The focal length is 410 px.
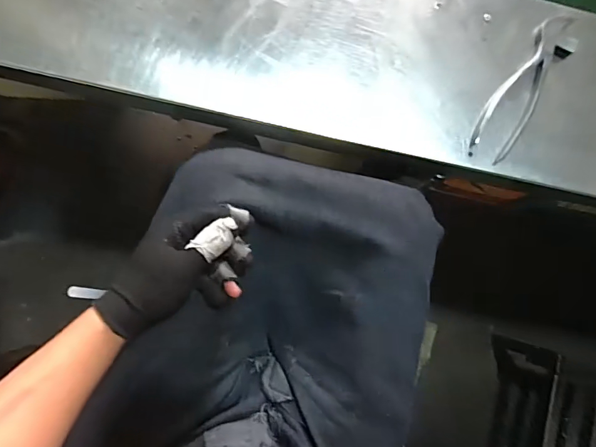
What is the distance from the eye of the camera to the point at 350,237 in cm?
41.4

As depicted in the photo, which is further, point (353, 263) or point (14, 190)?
point (14, 190)

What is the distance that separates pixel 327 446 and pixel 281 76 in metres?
0.393

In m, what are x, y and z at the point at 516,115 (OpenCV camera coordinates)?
(0.249, -0.123, 0.465)

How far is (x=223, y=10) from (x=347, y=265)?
0.981ft

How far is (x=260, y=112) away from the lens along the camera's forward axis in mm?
444

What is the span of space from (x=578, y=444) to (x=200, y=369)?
965mm

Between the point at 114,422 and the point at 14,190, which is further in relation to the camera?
the point at 14,190

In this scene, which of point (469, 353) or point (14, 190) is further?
point (469, 353)

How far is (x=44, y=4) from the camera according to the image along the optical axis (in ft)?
1.391

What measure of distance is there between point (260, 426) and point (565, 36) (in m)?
0.565

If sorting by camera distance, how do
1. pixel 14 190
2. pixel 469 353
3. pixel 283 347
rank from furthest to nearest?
1. pixel 469 353
2. pixel 14 190
3. pixel 283 347

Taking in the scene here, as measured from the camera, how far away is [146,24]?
0.425 metres

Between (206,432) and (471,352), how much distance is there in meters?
1.048

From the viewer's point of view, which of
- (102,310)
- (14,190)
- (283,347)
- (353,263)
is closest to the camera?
(102,310)

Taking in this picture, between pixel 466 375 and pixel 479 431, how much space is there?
153mm

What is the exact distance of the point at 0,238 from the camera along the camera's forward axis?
0.972 metres

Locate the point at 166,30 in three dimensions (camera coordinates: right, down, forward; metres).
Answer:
(-0.137, -0.201, 0.427)

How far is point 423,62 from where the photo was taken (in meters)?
0.458

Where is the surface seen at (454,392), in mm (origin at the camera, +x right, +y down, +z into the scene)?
(494, 533, 1287)

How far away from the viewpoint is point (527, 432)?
109.4 centimetres

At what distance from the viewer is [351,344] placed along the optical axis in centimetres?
42.3

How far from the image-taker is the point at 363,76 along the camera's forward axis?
449 millimetres
